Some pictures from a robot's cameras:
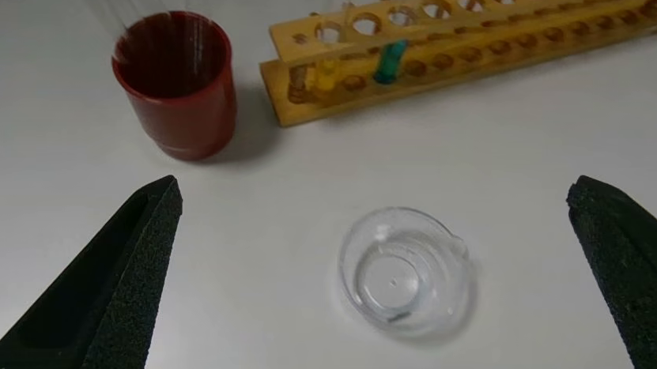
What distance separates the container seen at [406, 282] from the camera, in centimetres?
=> 39.2 cm
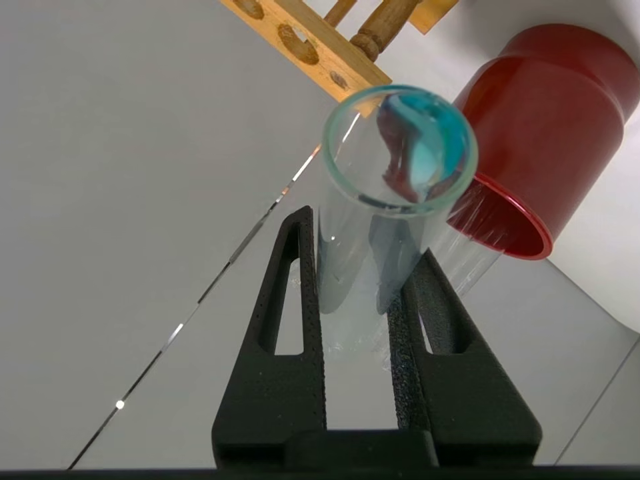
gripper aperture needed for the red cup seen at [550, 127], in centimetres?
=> 7.4 cm
